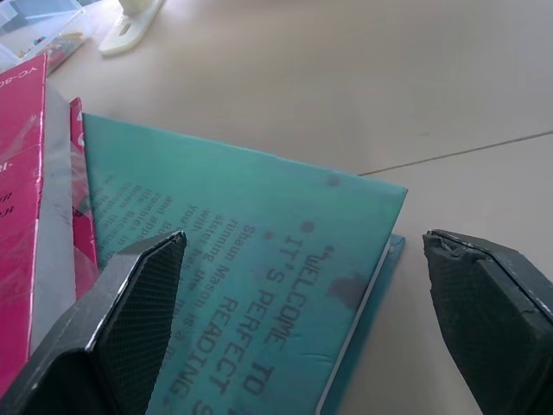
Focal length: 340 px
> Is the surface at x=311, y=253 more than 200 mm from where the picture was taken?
Nope
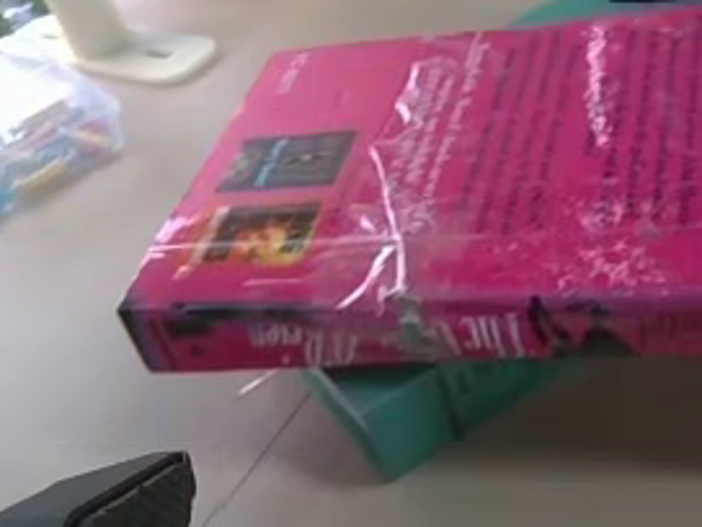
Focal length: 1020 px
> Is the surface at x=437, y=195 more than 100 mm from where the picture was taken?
Yep
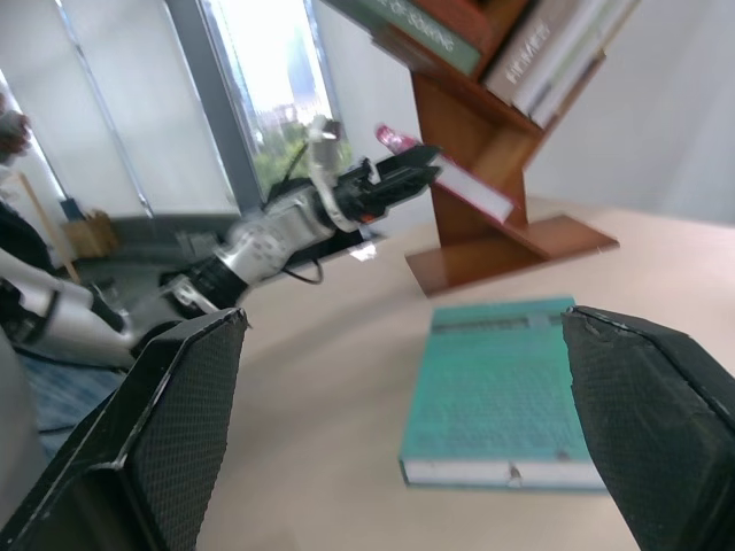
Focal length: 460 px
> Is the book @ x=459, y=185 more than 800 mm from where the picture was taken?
Nope
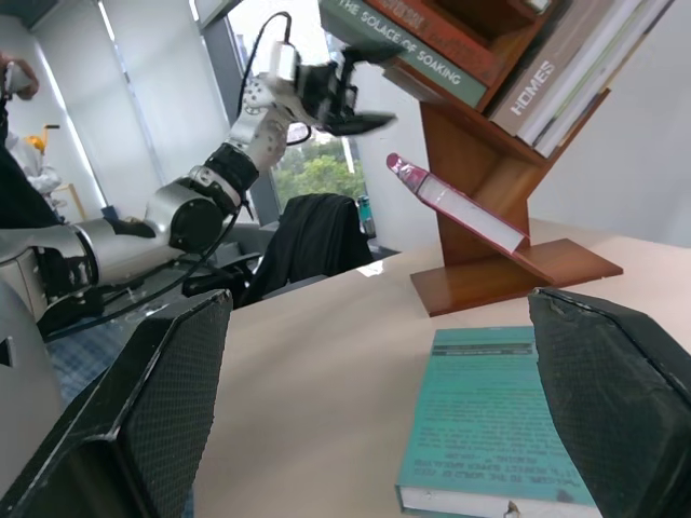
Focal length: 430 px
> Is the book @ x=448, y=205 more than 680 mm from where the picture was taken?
Nope
